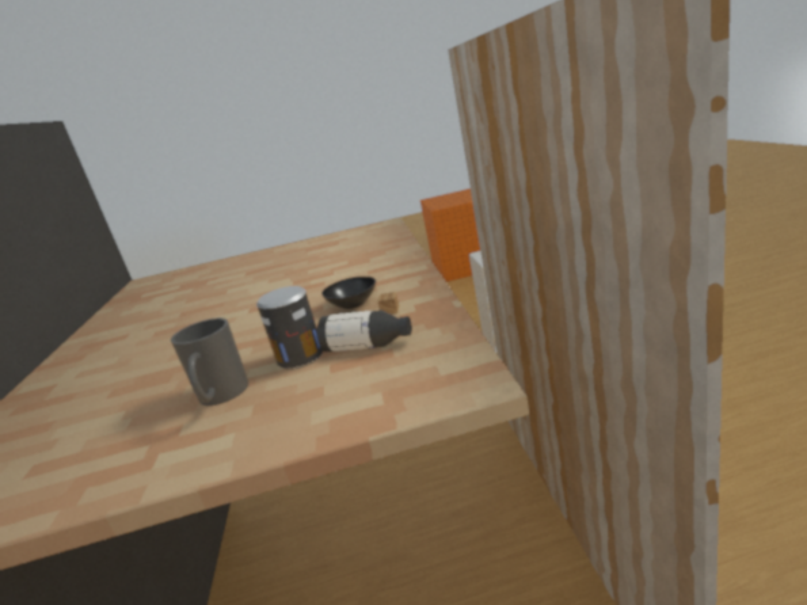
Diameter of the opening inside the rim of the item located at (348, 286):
101 millimeters
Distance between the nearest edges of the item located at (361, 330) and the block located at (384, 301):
77 millimeters
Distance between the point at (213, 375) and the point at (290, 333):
117 millimeters
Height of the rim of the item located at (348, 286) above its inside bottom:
28 millimeters
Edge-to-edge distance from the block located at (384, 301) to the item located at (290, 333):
123 millimeters
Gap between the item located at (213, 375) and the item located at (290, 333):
44 millimeters
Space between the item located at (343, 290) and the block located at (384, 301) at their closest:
29 millimeters
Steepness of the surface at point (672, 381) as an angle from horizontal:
90°
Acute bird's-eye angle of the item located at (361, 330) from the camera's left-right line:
13°
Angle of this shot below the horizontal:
22°
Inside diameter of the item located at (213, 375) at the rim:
69 millimeters
